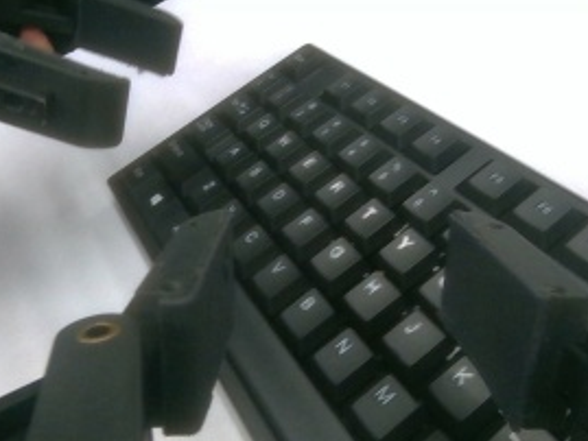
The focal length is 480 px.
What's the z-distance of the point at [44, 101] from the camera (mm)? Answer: 131 mm.
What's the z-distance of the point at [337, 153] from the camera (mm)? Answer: 197 mm.
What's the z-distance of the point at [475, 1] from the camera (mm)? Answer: 271 mm.
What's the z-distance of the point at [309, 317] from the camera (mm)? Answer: 152 mm.
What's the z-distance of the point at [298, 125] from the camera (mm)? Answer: 211 mm.
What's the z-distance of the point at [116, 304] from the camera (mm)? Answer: 203 mm.
